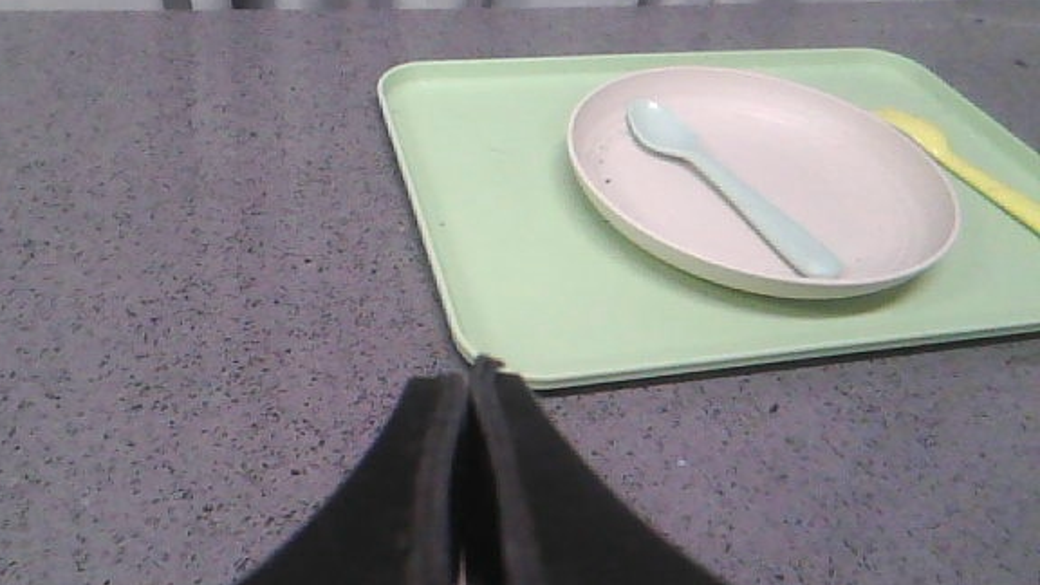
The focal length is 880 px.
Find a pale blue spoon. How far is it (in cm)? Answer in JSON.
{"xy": [656, 127], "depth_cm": 50.6}
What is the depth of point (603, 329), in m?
0.392
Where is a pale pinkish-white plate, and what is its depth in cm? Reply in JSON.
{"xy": [865, 190], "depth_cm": 48.1}
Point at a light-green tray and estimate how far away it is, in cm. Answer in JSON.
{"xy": [547, 293], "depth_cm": 40.8}
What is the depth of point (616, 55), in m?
0.579
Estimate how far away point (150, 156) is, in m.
0.469
